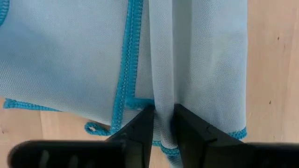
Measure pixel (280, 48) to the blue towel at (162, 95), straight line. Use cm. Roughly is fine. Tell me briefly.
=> The actual distance between pixel (280, 48) and the blue towel at (162, 95) is close to 9 cm.
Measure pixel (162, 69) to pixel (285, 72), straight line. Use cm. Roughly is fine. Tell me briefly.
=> The actual distance between pixel (162, 69) and pixel (285, 72) is close to 9 cm.
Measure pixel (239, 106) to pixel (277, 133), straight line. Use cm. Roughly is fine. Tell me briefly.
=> The actual distance between pixel (239, 106) and pixel (277, 133) is close to 4 cm.
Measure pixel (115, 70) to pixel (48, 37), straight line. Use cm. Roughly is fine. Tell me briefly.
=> The actual distance between pixel (115, 70) and pixel (48, 37) is close to 5 cm.
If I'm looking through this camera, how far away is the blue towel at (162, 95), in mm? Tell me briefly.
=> The blue towel at (162, 95) sits 97 mm from the camera.
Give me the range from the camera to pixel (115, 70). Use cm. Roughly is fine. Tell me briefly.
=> Pixel (115, 70) is at a depth of 10 cm.
